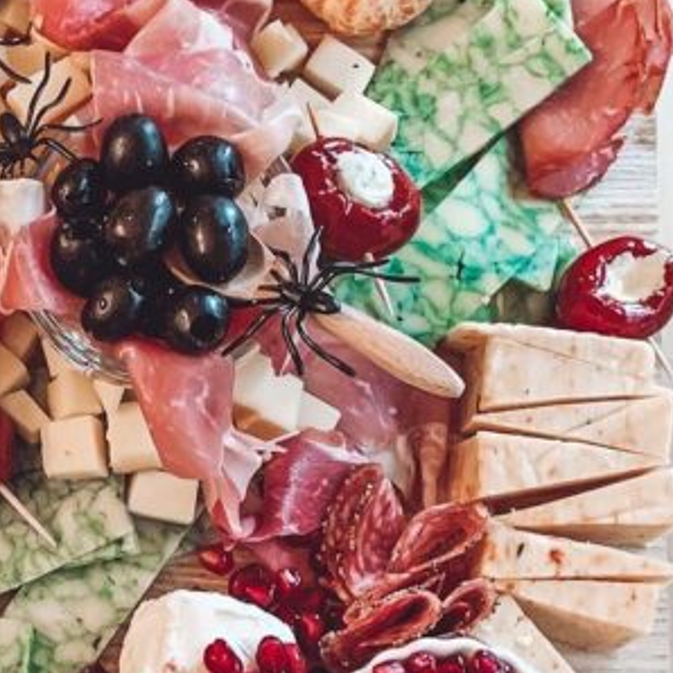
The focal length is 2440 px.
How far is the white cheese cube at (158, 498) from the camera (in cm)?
68.3
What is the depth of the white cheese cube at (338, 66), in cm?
69.3
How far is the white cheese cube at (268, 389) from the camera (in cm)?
67.2
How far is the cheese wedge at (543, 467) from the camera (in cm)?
68.2
